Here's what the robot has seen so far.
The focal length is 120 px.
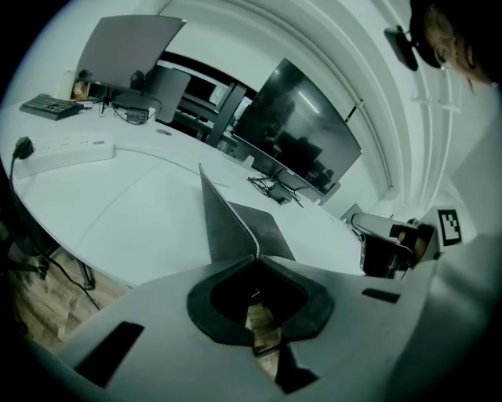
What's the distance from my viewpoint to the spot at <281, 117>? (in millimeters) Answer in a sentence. It's roughly 381 millimetres from the lens.
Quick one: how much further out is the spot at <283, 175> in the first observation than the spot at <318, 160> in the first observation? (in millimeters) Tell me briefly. 170 millimetres behind.
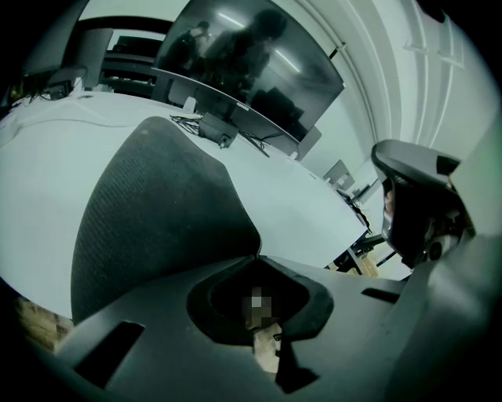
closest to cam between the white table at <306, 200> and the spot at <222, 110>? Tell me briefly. The white table at <306, 200>, it seems.
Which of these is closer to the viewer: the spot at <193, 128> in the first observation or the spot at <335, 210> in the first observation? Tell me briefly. Closer: the spot at <193, 128> in the first observation
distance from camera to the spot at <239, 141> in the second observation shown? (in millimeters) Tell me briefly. Roughly 381 millimetres from the viewpoint.
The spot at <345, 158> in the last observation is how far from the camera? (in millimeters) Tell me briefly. Looks like 1305 millimetres.
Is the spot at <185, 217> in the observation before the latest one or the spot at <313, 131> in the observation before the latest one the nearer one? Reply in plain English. Going with the spot at <185, 217> in the observation before the latest one.
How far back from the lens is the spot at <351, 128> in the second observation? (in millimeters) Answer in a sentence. That's 965 millimetres.
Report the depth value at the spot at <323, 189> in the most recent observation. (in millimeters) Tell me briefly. About 643 millimetres.
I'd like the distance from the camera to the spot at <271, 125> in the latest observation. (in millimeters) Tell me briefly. Somewhere near 403 millimetres.
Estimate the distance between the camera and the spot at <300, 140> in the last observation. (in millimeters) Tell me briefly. 481 millimetres, roughly.
